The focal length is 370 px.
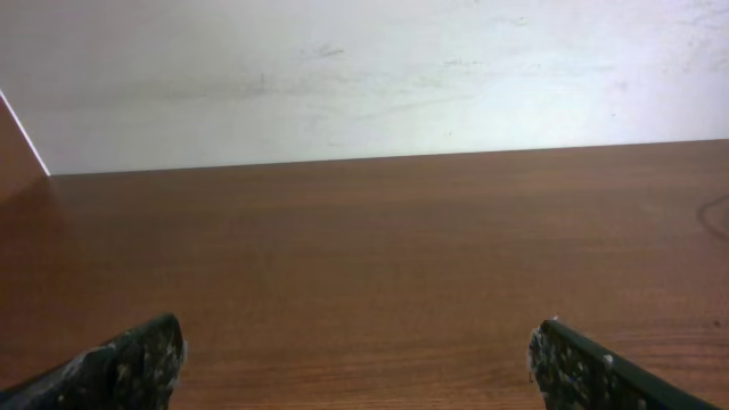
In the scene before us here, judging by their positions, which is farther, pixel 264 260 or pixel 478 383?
pixel 264 260

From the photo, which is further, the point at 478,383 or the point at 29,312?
the point at 29,312

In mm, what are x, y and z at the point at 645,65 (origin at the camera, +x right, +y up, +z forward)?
(429, 215, 560)

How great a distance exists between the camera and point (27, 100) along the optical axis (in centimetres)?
58.6

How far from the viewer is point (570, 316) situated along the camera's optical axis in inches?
12.34

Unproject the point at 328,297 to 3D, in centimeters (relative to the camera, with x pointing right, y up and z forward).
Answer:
(-3.5, -8.7, 35.0)

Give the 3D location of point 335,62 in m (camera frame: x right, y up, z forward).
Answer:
(-0.045, 0.217, 0.557)

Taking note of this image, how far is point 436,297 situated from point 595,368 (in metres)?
0.274

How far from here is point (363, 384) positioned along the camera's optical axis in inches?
10.64

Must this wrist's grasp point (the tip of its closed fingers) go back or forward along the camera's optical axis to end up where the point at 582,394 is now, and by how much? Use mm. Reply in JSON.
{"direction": "back", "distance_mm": 17}

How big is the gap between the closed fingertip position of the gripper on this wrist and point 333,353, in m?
0.218

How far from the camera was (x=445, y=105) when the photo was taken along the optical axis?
59.0cm

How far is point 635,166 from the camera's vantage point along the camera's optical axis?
1.800ft

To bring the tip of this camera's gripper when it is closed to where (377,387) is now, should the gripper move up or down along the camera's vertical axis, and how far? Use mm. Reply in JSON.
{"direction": "down", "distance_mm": 98}

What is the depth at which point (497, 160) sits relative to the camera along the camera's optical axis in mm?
594

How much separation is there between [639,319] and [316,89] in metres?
0.494

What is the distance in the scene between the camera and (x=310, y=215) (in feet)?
1.577

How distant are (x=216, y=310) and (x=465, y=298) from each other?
0.754 ft

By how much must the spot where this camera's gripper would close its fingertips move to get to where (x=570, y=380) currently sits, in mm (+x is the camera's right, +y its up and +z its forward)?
(47, -5, -14)

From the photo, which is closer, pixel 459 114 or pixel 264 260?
pixel 264 260

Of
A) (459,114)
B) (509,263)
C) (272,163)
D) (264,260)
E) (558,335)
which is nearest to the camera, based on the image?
(558,335)

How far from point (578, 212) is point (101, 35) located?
2.308 feet

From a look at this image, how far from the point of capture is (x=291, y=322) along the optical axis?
1.068 feet

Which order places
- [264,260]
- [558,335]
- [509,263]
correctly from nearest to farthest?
[558,335] → [509,263] → [264,260]

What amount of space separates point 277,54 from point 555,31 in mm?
411

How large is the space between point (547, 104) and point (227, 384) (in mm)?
586

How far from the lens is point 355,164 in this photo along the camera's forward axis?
0.614 meters
